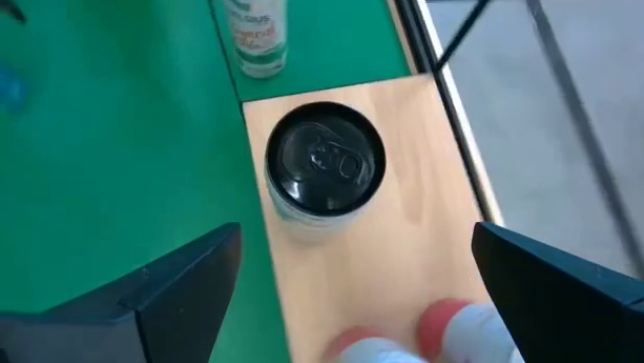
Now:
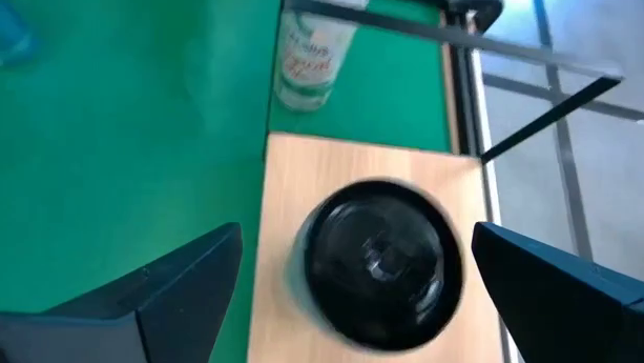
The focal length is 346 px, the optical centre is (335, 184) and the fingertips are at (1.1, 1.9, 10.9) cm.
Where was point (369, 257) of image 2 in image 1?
[311, 157]
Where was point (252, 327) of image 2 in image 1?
[274, 263]
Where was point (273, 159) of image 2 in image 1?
[253, 127]
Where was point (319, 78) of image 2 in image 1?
[272, 42]
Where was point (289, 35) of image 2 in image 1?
[231, 14]
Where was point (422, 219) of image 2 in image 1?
[356, 129]
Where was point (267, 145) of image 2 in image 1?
[244, 116]
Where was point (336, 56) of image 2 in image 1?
[277, 18]
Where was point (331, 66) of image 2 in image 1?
[277, 29]
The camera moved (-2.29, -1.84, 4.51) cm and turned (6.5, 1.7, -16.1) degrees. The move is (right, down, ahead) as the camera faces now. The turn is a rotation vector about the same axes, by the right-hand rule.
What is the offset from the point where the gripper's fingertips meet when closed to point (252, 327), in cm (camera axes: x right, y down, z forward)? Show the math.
Same point in image 1: (274, 263)
Lens distortion: small
With the camera's turn undone = (274, 263) rotated by (-6.5, -1.7, 16.1) degrees = (236, 283)
Parallax in y = 283 - 327 = -44 px
Pixels from centre = 283 - 184 = 99 px
Depth = (focal length * move down - pixels from centre * move ahead) / parallax = (346 * (-1.84) - 99 * 4.51) / (-44) = (-636.64 - 446.49) / (-44) = -1083.13 / (-44) = 24.6 cm
Right of the camera = (x - centre x) * depth / focal length = (252 - 335) * 24.6 / 346 = -5.9 cm
Down from the camera = (y - centre y) * depth / focal length = (327 - 184) * 24.6 / 346 = 10.2 cm
Offset = (right, down, depth) - fingertips = (-5.9, 10.2, 24.6) - (1.1, 1.9, 10.9) = (-7.0, 8.3, 13.7) cm
Between the fingers? no
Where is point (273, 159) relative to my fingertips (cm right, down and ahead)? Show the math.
Same point in image 1: (253, 127)
Lens distortion: small
With the camera's turn undone = (253, 127) rotated by (-6.5, -1.7, 16.1) degrees = (257, 144)
Parallax in x = 257 - 273 = -16 px
Pixels from centre = 257 - 335 = -78 px
Depth = (focal length * move right - pixels from centre * move ahead) / parallax = (346 * (-2.29) - (-78) * 4.51) / (-16) = (-792.34 - (-351.78)) / (-16) = -440.56 / (-16) = 27.5 cm
Right of the camera = (x - centre x) * depth / focal length = (273 - 335) * 27.5 / 346 = -4.9 cm
Down from the camera = (y - centre y) * depth / focal length = (159 - 184) * 27.5 / 346 = -2.0 cm
Offset = (right, down, depth) - fingertips = (-4.9, -2.0, 27.5) - (1.1, 1.9, 10.9) = (-6.0, -3.9, 16.6) cm
Between the fingers? no
